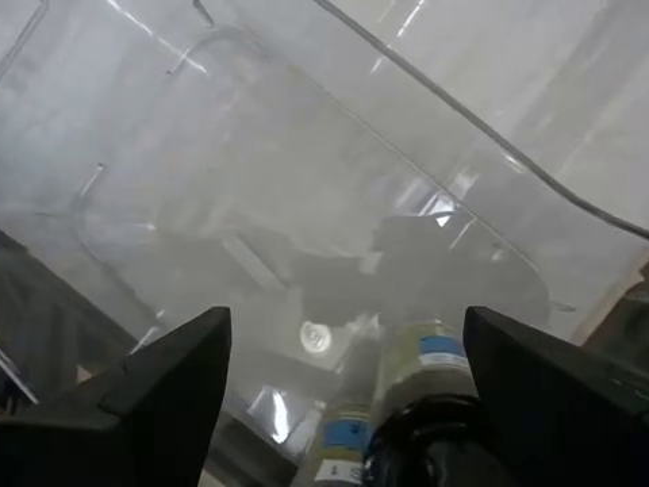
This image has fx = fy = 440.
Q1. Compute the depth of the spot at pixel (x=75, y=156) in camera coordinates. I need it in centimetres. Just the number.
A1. 24.5

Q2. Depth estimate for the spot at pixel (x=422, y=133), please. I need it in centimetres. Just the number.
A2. 21.3

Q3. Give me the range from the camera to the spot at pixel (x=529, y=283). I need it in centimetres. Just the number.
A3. 20.6

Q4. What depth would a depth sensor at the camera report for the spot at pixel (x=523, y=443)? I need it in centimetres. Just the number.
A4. 8.4

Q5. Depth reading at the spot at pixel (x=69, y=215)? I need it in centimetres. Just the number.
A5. 24.7

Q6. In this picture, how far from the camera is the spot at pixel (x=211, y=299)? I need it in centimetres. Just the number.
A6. 23.3

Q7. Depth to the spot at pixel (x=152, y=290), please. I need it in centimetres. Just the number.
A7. 23.9

